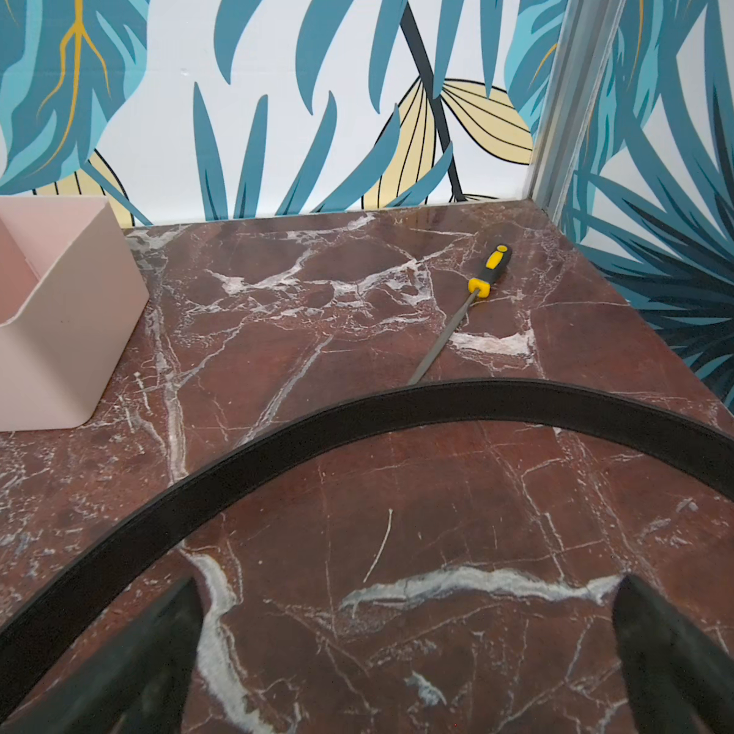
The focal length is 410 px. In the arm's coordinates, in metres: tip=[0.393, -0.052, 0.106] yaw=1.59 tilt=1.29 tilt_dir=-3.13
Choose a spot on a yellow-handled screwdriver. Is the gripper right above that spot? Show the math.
Yellow-handled screwdriver: at (482, 281)
Going straight down, the gripper lands at: (394, 695)
Error right in the image ≈ 0.062 m
Error up in the image ≈ 0.243 m
Image right, in the arm's axes = (cos(yaw), sin(yaw)) = (cos(1.59), sin(1.59)) = (-0.019, 1.000)
Image up, in the arm's axes = (-sin(yaw), cos(yaw)) = (-1.000, -0.019)
Move = error right · image right + error up · image up = 0.062 · (-0.019, 1.000) + 0.243 · (-1.000, -0.019) = (-0.244, 0.057) m
Target = tip + move = (0.393, -0.052) + (-0.244, 0.057) = (0.149, 0.005) m
Length of the move = √((-0.244)² + 0.057²) = 0.251 m
Lined up (within 0.02 m)? 0.251 ≥ 0.02, so no
